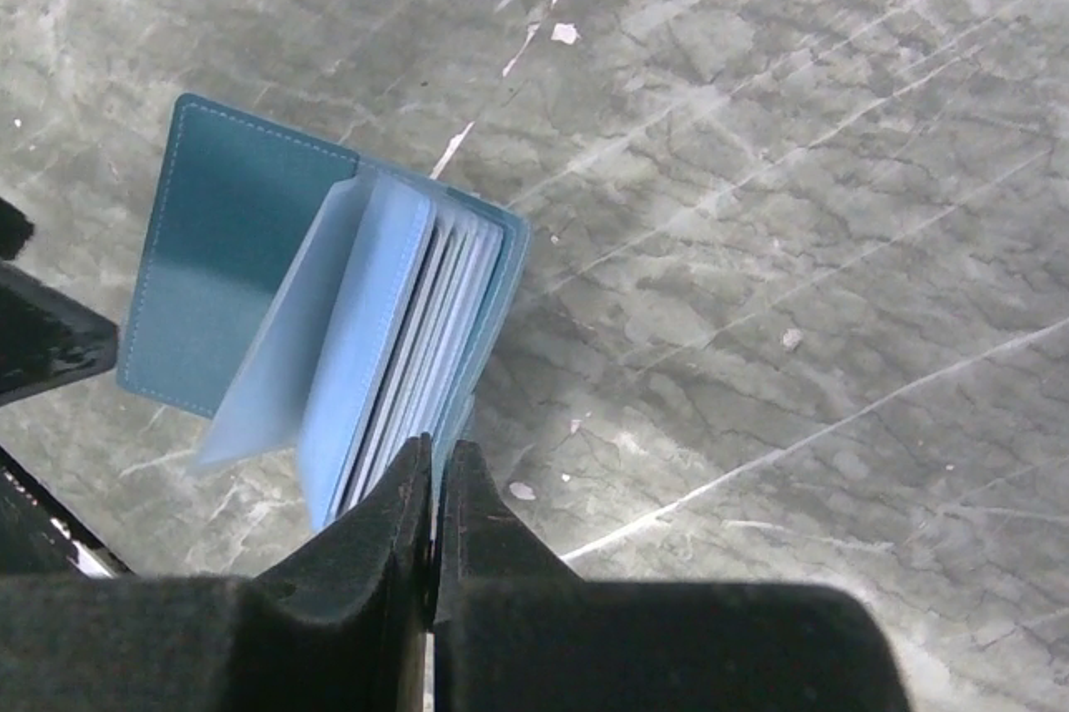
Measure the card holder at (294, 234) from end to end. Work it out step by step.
True span: about 10.1 cm
Edges: (253, 454), (361, 155)
Span in pixels = sqrt((361 - 253)^2 + (454 - 155)^2) = 318 px
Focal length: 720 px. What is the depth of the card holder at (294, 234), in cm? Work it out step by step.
Distance from the camera = focal length * true span / span in pixels = 720 * 10.1 / 318 = 22.9 cm
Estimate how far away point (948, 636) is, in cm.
20.8
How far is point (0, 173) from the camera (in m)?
0.277
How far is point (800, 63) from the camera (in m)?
0.197
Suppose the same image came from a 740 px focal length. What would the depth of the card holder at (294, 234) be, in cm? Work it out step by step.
Distance from the camera = focal length * true span / span in pixels = 740 * 10.1 / 318 = 23.5 cm
